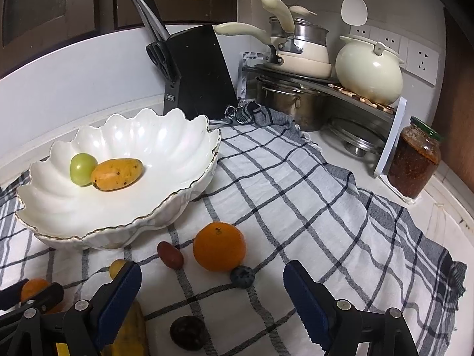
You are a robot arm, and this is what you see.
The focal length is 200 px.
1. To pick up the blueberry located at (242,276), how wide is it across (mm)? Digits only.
22
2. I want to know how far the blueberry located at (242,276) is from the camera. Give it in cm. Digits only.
16.9
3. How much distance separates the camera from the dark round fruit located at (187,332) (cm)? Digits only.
12.8
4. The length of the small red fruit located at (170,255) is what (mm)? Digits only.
34
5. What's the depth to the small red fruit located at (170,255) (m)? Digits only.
0.182
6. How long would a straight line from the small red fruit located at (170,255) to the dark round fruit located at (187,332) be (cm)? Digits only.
7.5
